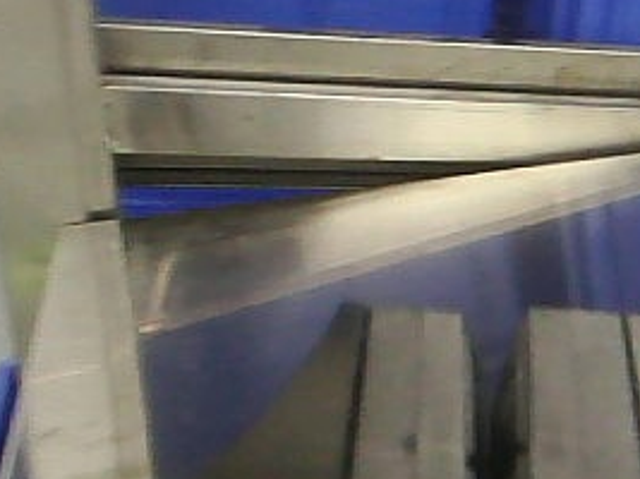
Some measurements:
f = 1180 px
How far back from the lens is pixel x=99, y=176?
~678 mm
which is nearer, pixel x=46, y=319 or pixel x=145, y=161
pixel x=46, y=319
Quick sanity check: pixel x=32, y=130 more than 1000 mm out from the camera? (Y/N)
N
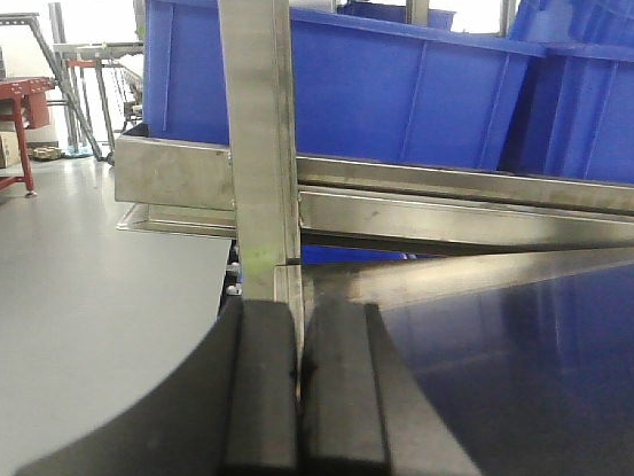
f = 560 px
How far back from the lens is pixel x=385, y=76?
~660 mm
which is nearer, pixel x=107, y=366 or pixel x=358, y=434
pixel x=358, y=434
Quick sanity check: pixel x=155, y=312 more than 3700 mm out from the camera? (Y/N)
N
